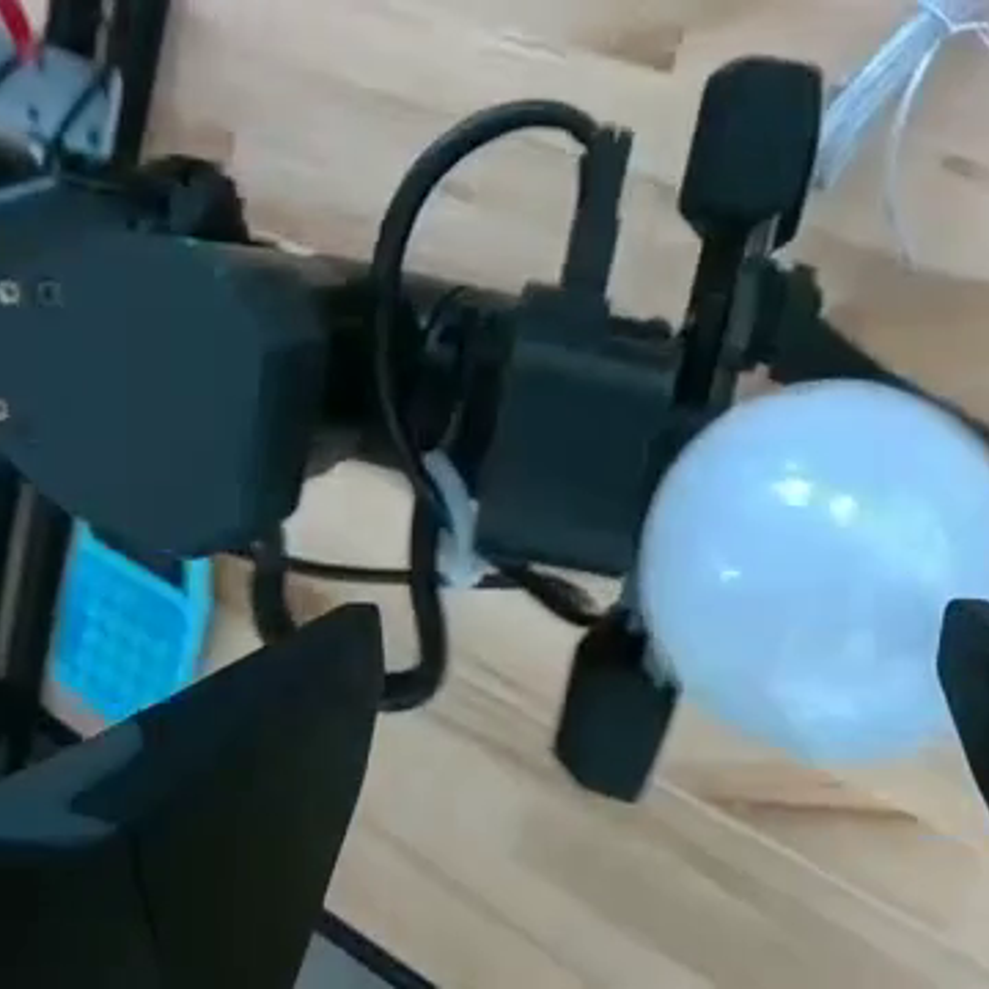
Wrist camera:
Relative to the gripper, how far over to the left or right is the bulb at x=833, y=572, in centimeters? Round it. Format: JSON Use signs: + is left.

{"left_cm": -2}

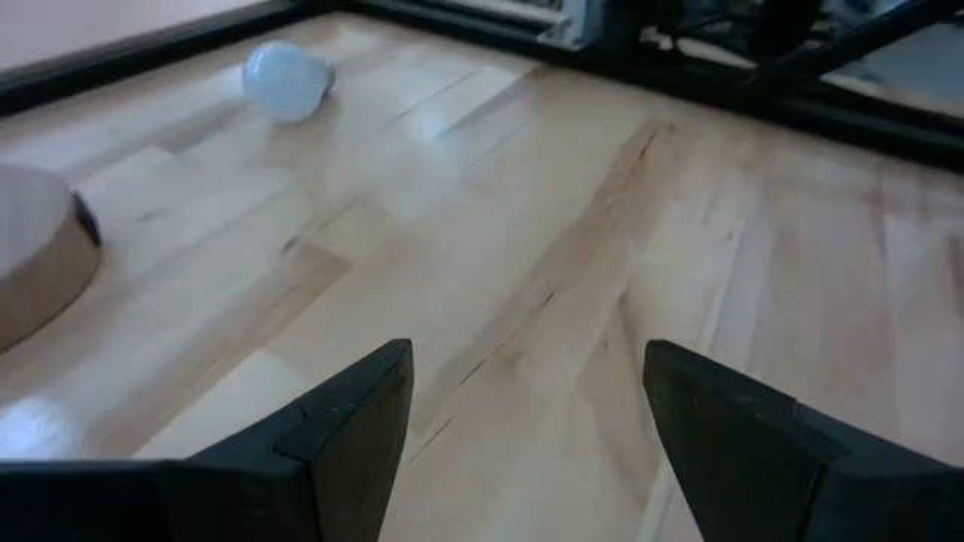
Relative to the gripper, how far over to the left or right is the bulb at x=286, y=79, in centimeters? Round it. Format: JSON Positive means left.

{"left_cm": 17}

